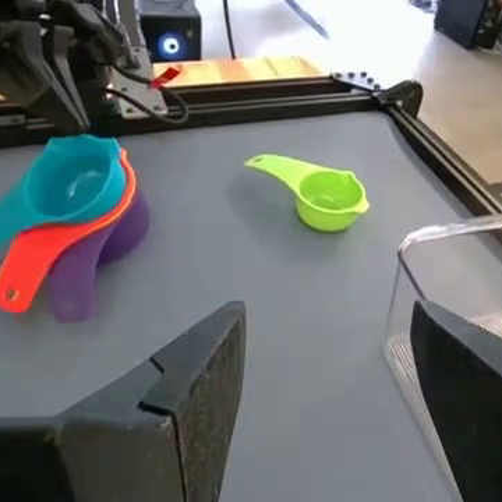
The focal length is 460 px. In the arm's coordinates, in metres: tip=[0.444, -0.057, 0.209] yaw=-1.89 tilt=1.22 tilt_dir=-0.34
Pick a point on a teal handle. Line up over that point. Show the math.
Teal handle: pixel (10, 218)
Where the gripper would land: below the image
Gap right in the image ≈ -0.212 m
Gap up in the image ≈ 0.196 m
Image right, in the arm's axes = (cos(yaw), sin(yaw)) = (cos(-1.89), sin(-1.89)) = (-0.314, -0.949)
Image up, in the arm's axes = (-sin(yaw), cos(yaw)) = (0.949, -0.314)
Move = gap right × image right + gap up × image up = -0.212 × (-0.314, -0.949) + 0.196 × (0.949, -0.314) = (0.253, 0.140) m
Target = tip + move = (0.444, -0.057) + (0.253, 0.140) = (0.697, 0.083) m
Length of the move = √(0.253² + 0.140²) = 0.289 m
Lined up to begin with (within 0.02 m)? 0.289 ≥ 0.02, so no
